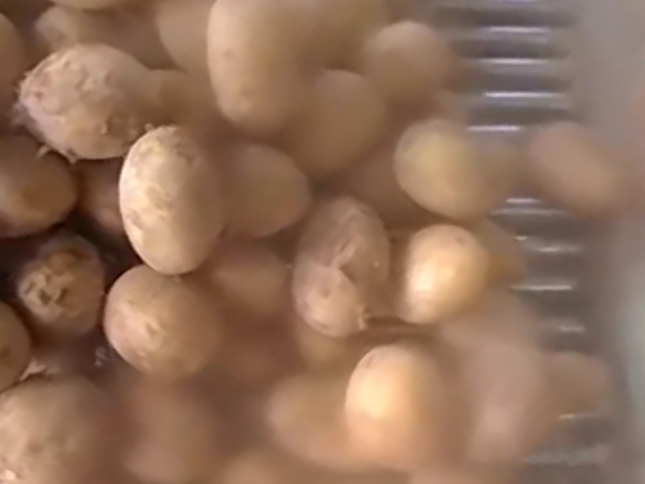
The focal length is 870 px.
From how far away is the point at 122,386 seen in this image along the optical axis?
0.511 meters

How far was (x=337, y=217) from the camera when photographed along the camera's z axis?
0.541 m

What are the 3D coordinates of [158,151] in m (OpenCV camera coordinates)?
(-0.083, -0.047, 0.492)

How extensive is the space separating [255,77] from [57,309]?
170mm

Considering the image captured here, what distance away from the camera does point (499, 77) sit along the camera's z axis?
0.669 meters

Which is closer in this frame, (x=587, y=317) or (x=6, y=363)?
(x=6, y=363)

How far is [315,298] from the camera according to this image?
1.725ft

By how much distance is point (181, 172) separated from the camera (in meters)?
0.486

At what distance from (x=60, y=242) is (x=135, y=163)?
81 mm

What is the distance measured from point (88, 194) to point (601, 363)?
34.0cm

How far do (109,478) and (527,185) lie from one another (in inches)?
13.41

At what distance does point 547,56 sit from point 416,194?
0.752 feet

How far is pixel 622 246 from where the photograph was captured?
2.033ft

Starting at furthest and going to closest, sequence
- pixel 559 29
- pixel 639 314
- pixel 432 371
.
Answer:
pixel 559 29, pixel 639 314, pixel 432 371

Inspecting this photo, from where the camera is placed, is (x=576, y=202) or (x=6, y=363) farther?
(x=576, y=202)

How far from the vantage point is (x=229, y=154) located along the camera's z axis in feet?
1.745

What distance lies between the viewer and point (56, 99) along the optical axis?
505 millimetres

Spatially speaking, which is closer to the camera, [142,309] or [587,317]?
[142,309]

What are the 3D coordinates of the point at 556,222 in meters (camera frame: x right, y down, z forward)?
(0.171, -0.015, 0.622)

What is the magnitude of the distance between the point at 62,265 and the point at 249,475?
0.521ft

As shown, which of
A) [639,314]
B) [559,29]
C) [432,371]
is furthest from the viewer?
[559,29]

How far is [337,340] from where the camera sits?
0.535 meters

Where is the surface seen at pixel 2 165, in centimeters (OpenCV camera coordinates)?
(-16.6, -3.9, 50.9)
